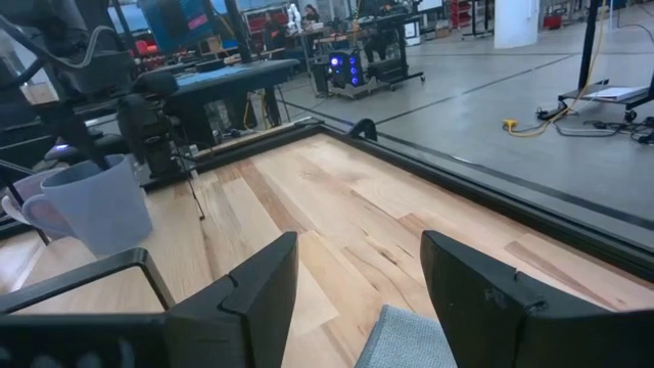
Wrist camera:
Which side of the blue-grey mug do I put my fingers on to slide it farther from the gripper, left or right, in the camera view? right
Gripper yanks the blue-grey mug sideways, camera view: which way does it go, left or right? right
